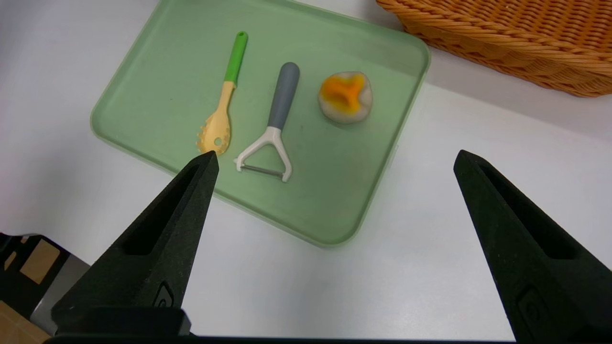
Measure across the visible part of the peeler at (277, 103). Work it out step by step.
Physical size ≈ 13.6 cm
Endpoints: (261, 172), (288, 62)
Size in the image = √((288 - 261)² + (172 - 62)²) = 113 px
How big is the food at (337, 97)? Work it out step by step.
Physical size ≈ 5.8 cm
Endpoints: (318, 97), (372, 97)
Size in the image = 372 - 318 = 54 px
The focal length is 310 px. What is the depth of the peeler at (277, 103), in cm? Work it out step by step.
Depth = focal length · physical size / size in the image = 310 · 13.6 / 113 = 37.3 cm
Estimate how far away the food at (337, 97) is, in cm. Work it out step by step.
Depth = focal length · physical size / size in the image = 310 · 5.8 / 54 = 33.3 cm
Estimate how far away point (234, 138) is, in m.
0.380
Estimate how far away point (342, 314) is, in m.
0.314
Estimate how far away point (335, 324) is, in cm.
31.3
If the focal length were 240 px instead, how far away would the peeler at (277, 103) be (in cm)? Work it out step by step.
Depth = focal length · physical size / size in the image = 240 · 13.6 / 113 = 28.9 cm
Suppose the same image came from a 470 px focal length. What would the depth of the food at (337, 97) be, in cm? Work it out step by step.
Depth = focal length · physical size / size in the image = 470 · 5.8 / 54 = 50.5 cm
